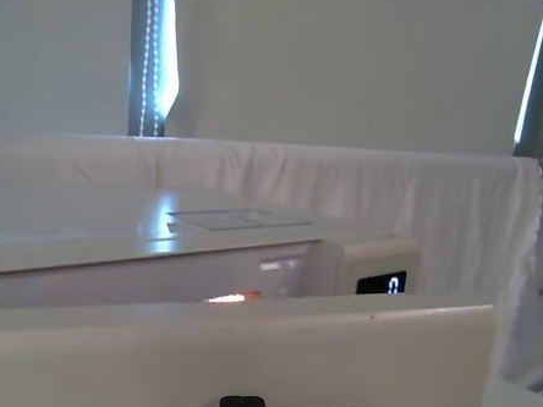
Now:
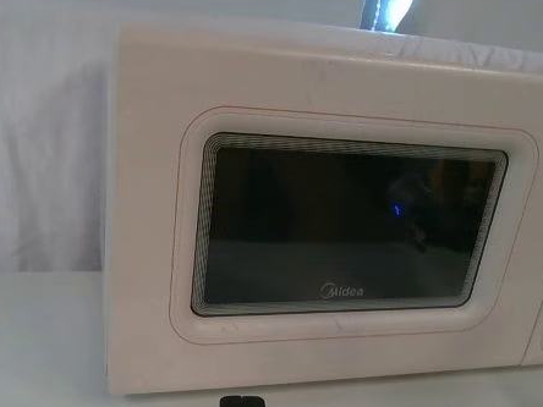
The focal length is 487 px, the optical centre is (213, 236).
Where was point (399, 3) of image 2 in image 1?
[166, 94]
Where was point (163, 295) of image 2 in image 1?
out of view
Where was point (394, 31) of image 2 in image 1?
[165, 120]
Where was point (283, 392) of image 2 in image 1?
out of view
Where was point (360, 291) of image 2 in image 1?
out of view
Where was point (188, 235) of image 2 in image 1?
out of view
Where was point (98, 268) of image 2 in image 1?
out of view
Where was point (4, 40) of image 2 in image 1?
out of view
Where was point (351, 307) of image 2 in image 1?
out of view
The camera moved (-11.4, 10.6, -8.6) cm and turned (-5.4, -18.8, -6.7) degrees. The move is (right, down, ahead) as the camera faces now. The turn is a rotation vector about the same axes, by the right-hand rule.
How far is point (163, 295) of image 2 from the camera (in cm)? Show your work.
Same point in image 1: out of view, so can't triangulate
Estimated depth ≈ 31.2 cm
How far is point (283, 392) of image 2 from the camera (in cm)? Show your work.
Same point in image 1: out of view, so can't triangulate
Estimated depth ≈ 36.7 cm
